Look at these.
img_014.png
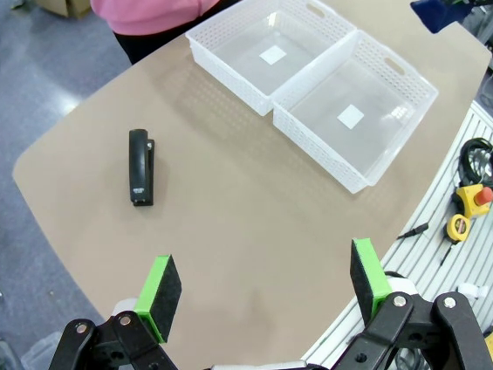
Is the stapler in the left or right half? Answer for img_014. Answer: Left
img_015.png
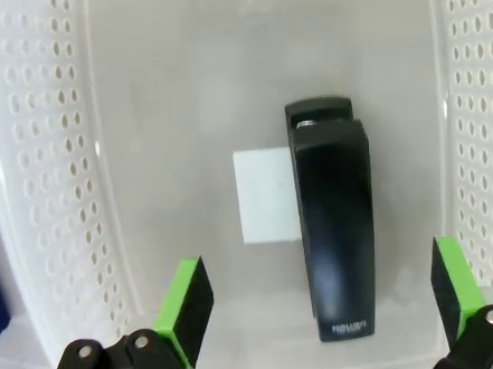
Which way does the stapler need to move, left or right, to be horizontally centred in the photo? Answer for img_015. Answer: Left
